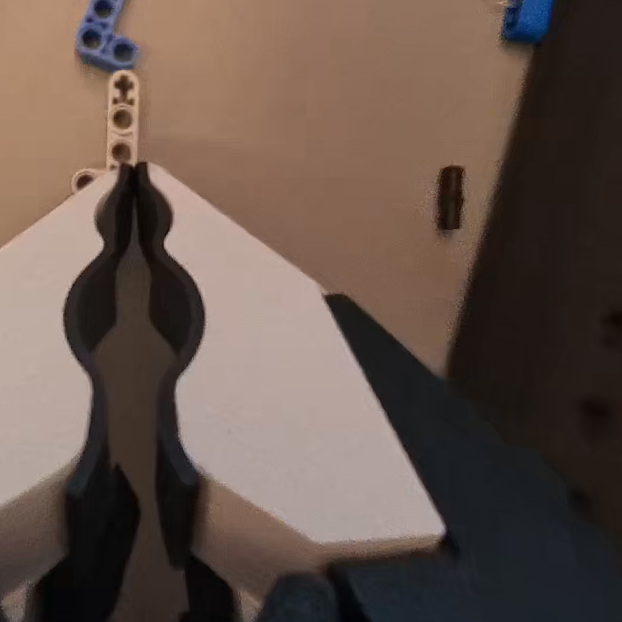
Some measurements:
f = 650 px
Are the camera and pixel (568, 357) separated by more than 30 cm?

No

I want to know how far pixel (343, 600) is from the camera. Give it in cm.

Approximately 6.5 cm

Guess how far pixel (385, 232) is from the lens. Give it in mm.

Approximately 178 mm

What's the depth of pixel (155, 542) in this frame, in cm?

Approximately 16.0 cm

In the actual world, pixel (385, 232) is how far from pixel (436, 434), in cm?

Approximately 10.2 cm

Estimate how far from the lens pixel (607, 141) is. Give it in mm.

Approximately 177 mm

